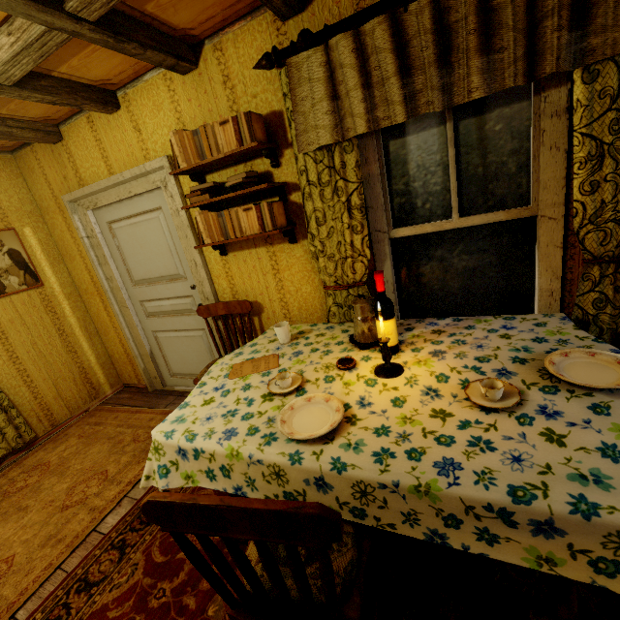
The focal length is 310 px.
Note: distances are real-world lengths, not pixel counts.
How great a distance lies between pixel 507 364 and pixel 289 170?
1804 millimetres

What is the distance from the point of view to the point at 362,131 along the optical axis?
172cm

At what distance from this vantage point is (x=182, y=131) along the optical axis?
214 centimetres

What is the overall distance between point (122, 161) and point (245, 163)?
1.27 metres

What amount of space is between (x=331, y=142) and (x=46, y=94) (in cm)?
196

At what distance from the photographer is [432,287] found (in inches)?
86.2

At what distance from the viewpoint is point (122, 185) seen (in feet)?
9.33

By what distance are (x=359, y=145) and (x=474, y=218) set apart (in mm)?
838

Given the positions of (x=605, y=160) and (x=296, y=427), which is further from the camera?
(x=605, y=160)

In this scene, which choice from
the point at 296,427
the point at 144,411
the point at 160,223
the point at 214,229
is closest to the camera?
the point at 296,427

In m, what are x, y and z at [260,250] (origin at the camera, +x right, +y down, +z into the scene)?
(-0.41, -0.49, 2.55)

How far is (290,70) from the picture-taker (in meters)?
1.76

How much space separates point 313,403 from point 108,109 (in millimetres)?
2841

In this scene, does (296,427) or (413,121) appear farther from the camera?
(413,121)

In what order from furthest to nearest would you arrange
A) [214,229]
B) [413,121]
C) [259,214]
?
[214,229] → [259,214] → [413,121]

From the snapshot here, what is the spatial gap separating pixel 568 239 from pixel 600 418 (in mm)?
1135

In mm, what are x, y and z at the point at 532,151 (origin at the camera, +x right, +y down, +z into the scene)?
(1207, -860, 1684)

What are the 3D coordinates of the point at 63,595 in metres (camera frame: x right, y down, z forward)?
(-1.39, 1.61, 1.75)

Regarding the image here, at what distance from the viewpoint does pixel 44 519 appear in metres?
2.29

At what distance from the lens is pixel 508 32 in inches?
53.9

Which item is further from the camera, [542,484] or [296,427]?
[296,427]

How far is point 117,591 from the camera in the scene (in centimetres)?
171

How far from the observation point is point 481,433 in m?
1.10
